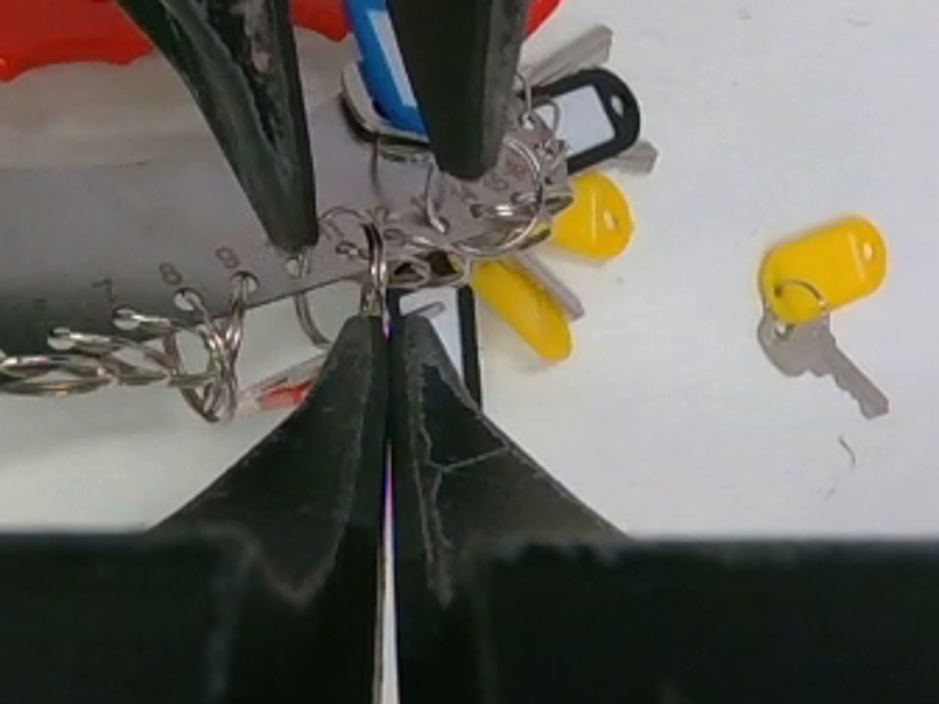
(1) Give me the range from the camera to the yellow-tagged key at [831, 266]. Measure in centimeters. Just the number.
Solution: 29.7
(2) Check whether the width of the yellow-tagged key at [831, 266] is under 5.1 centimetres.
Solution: yes
